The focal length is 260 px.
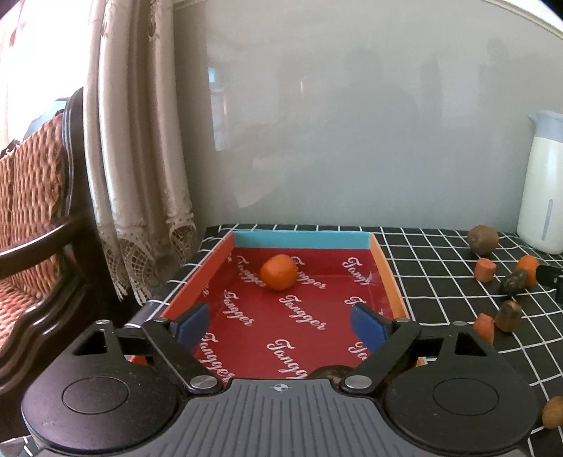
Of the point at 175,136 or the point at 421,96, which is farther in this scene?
the point at 175,136

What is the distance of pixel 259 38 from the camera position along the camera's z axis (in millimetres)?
401

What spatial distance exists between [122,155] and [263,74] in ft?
1.001

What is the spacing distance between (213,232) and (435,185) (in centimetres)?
44.2

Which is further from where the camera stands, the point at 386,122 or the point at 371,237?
the point at 386,122

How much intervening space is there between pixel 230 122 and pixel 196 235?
0.251 metres

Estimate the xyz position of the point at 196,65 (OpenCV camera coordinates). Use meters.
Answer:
(-0.182, -0.377, 0.444)

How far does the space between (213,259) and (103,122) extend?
362mm

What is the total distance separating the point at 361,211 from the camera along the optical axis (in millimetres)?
490

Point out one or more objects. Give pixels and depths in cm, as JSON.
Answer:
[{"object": "orange", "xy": [279, 272], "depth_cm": 28.4}, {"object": "kiwi", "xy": [483, 240], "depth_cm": 31.5}, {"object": "red tray", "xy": [389, 281], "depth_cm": 20.3}]

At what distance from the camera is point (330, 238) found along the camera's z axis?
0.296 metres

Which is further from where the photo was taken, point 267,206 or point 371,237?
point 267,206

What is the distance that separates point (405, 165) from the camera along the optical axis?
0.438 meters

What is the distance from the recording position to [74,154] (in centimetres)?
44.1

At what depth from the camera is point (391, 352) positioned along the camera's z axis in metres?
0.074

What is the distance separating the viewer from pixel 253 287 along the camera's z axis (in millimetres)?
301

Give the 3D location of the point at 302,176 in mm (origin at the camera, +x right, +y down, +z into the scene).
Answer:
(38, -127, 492)

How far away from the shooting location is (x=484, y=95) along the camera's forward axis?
13.30 inches
